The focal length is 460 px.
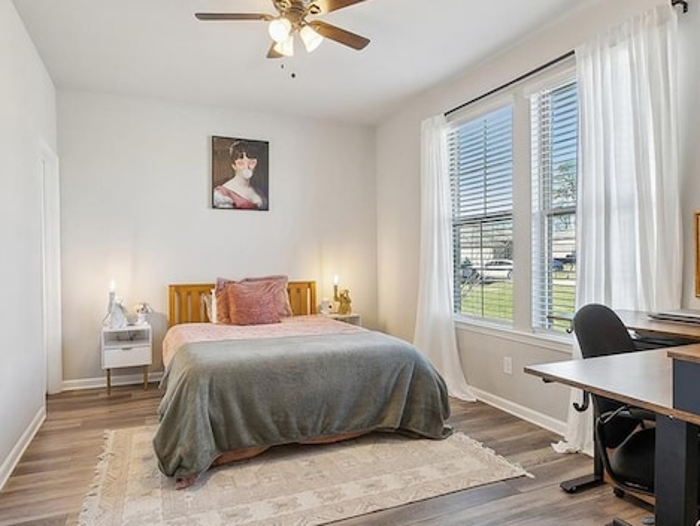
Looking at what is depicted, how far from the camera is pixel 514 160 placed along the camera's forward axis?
3568mm

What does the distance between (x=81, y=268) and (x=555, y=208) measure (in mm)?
4113

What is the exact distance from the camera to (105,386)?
427 centimetres

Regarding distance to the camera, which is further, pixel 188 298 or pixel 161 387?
pixel 188 298

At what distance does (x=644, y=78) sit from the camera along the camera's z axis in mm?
2530

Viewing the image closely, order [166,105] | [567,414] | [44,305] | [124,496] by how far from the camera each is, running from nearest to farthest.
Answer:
[124,496]
[567,414]
[44,305]
[166,105]

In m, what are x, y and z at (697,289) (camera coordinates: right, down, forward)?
(1.79, 0.14, 2.37)

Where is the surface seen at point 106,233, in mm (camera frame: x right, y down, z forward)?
(-2324, -276, 4333)

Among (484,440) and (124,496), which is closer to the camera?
(124,496)

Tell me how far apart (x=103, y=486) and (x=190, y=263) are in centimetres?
258

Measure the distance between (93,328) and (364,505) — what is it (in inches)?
130

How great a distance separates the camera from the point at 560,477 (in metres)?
2.49

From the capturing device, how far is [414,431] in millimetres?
2969

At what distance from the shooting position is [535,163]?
133 inches

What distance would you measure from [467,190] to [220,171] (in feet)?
8.20

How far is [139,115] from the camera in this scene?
4450 mm

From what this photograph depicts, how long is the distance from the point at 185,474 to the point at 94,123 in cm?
346

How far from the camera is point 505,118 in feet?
12.1

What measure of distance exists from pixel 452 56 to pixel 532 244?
5.22ft

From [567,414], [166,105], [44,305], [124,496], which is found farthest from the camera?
[166,105]

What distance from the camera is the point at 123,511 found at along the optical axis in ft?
6.95

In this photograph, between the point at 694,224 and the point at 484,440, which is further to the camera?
the point at 484,440

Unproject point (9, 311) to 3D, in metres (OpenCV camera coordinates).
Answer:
(-1.97, 0.28, 2.62)
